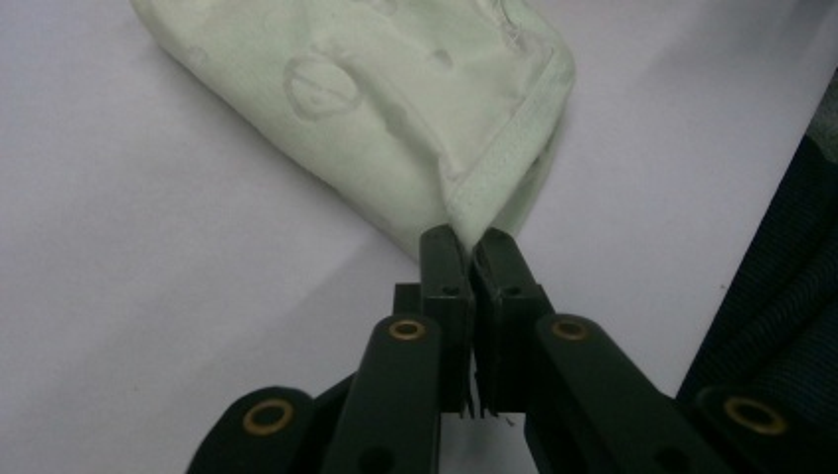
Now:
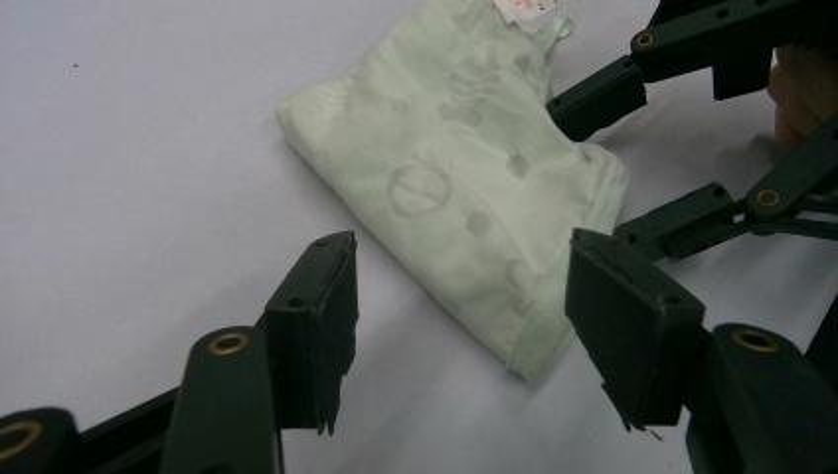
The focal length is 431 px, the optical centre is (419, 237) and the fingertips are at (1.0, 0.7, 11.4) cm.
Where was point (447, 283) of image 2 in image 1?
[369, 192]
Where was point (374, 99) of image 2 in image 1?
out of view
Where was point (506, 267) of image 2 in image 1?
[431, 167]
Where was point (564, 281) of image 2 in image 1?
[484, 178]
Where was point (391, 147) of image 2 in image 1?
[282, 34]
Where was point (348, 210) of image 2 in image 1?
[240, 117]
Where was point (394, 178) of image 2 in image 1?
[290, 71]
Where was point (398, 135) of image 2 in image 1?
[290, 18]
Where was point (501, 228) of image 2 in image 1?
[424, 120]
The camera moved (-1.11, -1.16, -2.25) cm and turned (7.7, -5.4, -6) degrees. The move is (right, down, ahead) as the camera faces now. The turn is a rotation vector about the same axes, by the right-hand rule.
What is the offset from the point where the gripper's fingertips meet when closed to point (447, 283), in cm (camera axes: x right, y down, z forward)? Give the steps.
Match in image 1: (369, 192)
Lens distortion: small
Corrected for the turn = (369, 192) rotated by (-7.7, 5.4, 6) degrees = (412, 247)
Parallax in y = 247 - 283 = -36 px
Pixels from centre = 247 - 237 = 10 px
Depth = (focal length * move down - pixels from centre * move ahead) / parallax = (431 * (-1.16) - 10 * (-2.25)) / (-36) = (-499.96 - (-22.5)) / (-36) = -477.46 / (-36) = 13.3 cm
Right of the camera = (x - centre x) * depth / focal length = (447 - 419) * 13.3 / 431 = 0.9 cm
Down from the camera = (y - centre y) * depth / focal length = (283 - 237) * 13.3 / 431 = 1.4 cm
From the fingertips = (right, down, depth) - fingertips = (0.9, 1.4, 13.3) - (1.0, 0.7, 11.4) = (-0.1, 0.7, 1.9) cm
Between the fingers? no
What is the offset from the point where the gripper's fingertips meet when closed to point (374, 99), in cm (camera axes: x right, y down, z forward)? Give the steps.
Match in image 1: out of view, so can't triangulate
Estimated depth: about 15.6 cm
Right of the camera = (x - centre x) * depth / focal length = (374 - 419) * 15.6 / 431 = -1.6 cm
Down from the camera = (y - centre y) * depth / focal length = (99 - 237) * 15.6 / 431 = -5.0 cm
From the fingertips = (right, down, depth) - fingertips = (-1.6, -5.0, 15.6) - (1.0, 0.7, 11.4) = (-2.6, -5.7, 4.2) cm
Between the fingers? no
